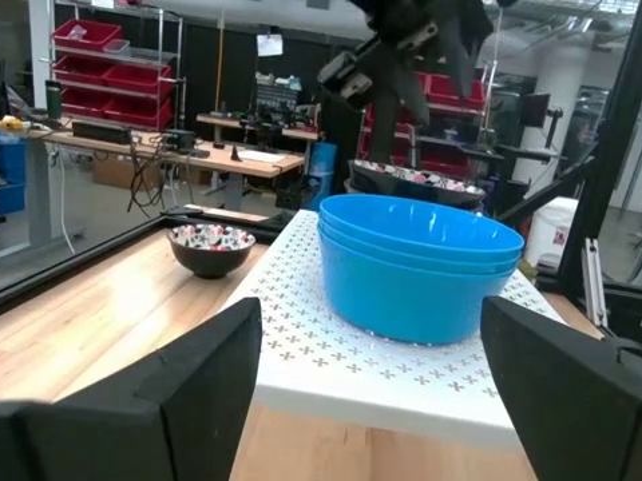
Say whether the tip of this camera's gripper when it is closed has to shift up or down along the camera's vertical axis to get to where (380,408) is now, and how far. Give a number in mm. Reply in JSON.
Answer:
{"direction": "down", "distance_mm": 52}

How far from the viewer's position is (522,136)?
14.883 ft

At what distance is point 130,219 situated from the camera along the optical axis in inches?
138.77

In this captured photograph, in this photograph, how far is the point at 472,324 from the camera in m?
0.235

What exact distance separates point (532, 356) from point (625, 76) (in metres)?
0.816

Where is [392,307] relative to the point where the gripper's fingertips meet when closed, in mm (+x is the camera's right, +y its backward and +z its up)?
(23, -115, -15)

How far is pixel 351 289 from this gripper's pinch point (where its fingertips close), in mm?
126

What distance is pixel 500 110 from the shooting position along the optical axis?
450.5 cm

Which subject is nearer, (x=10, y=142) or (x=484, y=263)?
(x=484, y=263)

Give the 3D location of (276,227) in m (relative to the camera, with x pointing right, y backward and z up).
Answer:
(-0.087, -0.857, 0.025)

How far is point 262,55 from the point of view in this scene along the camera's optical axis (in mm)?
4163

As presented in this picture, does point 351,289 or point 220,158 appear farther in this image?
point 220,158

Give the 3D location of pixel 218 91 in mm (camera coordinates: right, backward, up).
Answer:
(-996, -4279, 1458)

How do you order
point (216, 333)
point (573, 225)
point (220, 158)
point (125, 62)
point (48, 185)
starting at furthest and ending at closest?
point (125, 62) → point (48, 185) → point (220, 158) → point (573, 225) → point (216, 333)

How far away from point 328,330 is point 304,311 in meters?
0.023

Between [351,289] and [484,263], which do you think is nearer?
[484,263]

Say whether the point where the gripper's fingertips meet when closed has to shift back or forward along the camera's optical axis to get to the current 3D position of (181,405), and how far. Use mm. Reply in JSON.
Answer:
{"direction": "back", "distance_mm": 46}

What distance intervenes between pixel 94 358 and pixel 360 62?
1.169ft

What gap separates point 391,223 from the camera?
311 millimetres

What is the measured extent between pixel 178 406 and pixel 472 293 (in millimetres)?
183

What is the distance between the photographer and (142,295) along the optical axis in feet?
1.758

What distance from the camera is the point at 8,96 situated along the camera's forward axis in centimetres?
249.0

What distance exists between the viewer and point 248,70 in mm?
4230

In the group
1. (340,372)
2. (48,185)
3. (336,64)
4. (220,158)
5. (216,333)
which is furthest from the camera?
(48,185)

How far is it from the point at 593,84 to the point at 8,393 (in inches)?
212.34

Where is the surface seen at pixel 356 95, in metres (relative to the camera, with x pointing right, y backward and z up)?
(0.032, -0.387, 0.129)

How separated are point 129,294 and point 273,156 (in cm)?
206.7
